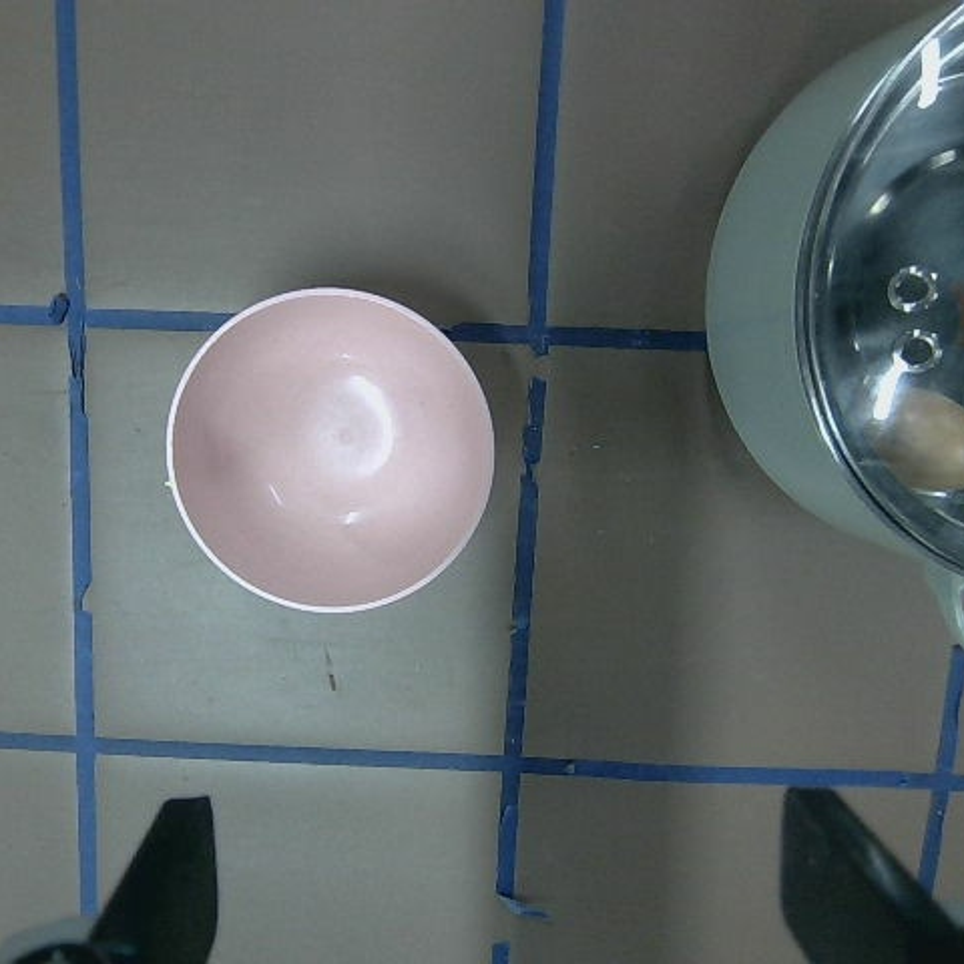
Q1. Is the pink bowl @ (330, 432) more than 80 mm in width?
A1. Yes.

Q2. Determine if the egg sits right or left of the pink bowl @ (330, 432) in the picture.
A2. Right.

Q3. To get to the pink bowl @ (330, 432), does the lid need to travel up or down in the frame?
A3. Down.

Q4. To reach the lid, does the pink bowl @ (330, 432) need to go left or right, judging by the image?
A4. Right.

